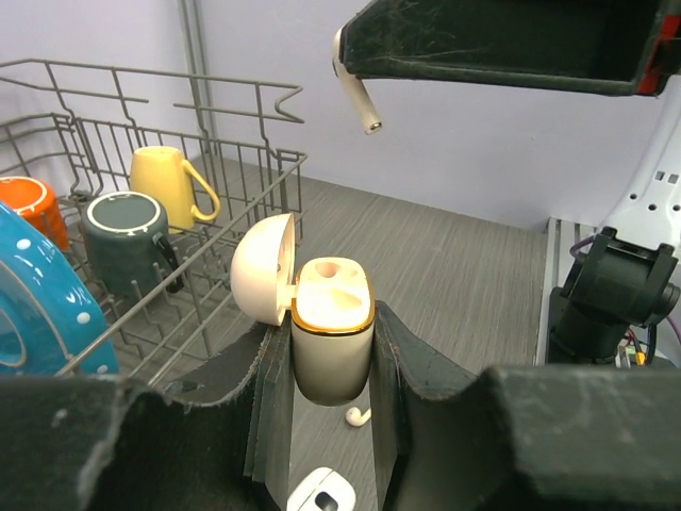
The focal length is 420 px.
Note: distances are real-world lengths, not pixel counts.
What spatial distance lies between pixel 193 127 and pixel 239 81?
0.493 m

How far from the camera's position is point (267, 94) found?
81.9 centimetres

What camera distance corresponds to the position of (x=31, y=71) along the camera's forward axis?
1.954 ft

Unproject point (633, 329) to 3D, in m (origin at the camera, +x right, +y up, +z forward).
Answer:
(0.357, -0.088, 0.505)

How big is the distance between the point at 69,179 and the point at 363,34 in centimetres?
73.7

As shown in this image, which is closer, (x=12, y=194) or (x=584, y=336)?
(x=584, y=336)

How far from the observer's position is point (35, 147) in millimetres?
629

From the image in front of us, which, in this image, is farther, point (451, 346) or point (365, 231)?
point (365, 231)

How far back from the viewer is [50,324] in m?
0.263

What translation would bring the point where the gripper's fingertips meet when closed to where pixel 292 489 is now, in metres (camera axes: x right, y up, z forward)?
(-0.038, -0.173, 0.194)

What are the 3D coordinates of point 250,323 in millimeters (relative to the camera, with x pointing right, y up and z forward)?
(-108, -78, 497)

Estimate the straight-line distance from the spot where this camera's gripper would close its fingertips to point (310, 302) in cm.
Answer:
3.7

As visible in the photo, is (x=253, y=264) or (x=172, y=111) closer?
(x=253, y=264)

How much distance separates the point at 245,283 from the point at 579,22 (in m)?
0.114

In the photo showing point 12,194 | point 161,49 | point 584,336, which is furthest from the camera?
point 161,49

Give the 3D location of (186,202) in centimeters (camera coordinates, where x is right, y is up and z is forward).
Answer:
(-20.7, 7.3, 55.7)

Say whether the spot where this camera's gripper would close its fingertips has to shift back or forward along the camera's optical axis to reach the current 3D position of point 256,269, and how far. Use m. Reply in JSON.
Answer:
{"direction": "back", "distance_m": 0.046}

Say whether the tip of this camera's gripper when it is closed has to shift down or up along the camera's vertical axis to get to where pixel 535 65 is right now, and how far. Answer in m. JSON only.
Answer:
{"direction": "up", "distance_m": 0.073}

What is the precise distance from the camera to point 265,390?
0.262 feet

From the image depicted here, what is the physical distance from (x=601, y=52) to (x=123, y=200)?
461 mm

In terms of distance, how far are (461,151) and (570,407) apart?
734 millimetres

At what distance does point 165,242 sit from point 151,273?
40mm

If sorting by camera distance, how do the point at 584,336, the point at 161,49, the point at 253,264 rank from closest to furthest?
the point at 253,264 < the point at 584,336 < the point at 161,49

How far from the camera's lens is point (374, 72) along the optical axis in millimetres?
115

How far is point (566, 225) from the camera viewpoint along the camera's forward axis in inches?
27.96

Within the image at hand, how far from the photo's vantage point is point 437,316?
51.9 cm

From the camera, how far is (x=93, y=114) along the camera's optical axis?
0.695 metres
